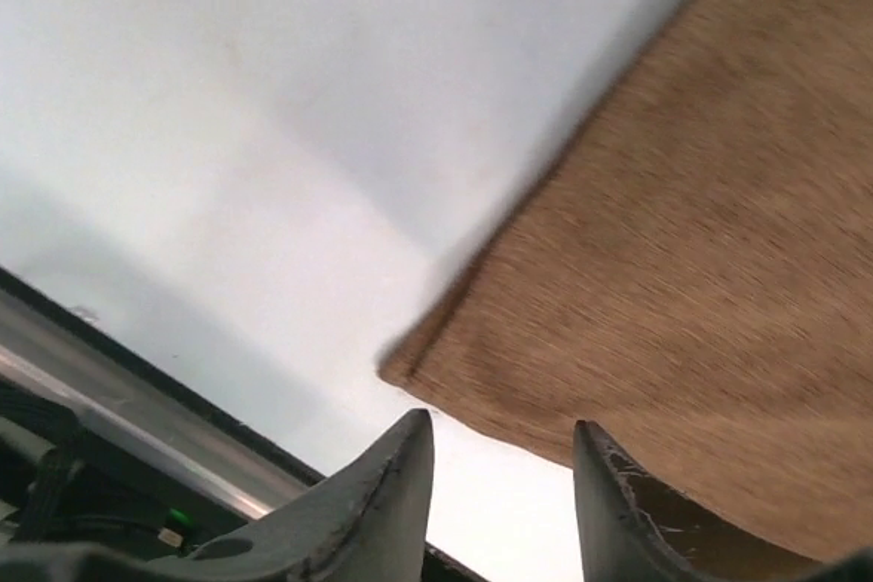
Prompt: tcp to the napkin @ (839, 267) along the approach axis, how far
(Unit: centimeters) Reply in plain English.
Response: For the fingertips to be even with the napkin @ (839, 267), the arm must advance 6.0 centimeters.

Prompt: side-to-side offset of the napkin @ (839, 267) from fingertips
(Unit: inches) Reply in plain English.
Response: Measured left/right from the fingertips, the napkin @ (839, 267) sits 4.0 inches to the right.

